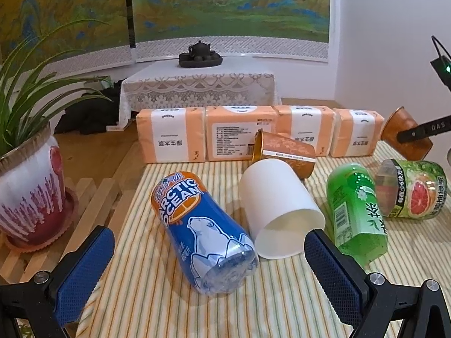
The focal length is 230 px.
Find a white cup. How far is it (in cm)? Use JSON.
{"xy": [280, 212], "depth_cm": 19.0}
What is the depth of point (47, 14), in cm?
128.8
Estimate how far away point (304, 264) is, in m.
0.213
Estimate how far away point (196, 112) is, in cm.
35.4
